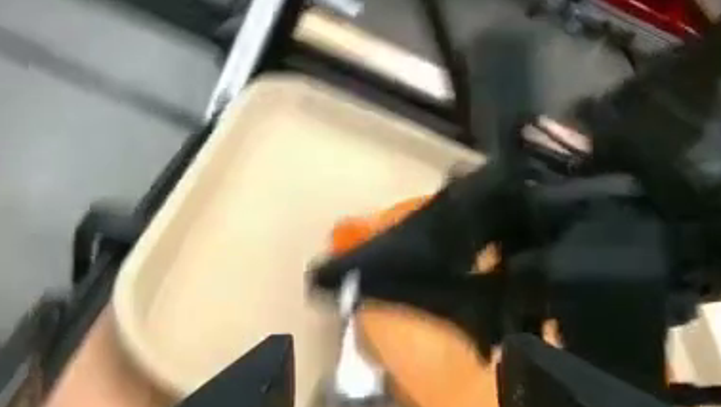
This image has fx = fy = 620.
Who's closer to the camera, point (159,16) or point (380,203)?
Point (380,203)
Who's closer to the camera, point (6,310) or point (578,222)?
Point (578,222)
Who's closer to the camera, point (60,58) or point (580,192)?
Point (580,192)
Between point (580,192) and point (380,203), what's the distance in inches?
Approximately 11 in
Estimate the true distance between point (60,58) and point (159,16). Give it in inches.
Approximately 58 in
